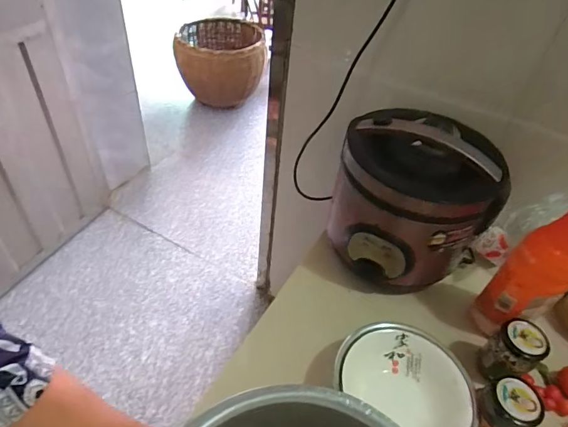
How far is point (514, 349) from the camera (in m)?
0.556
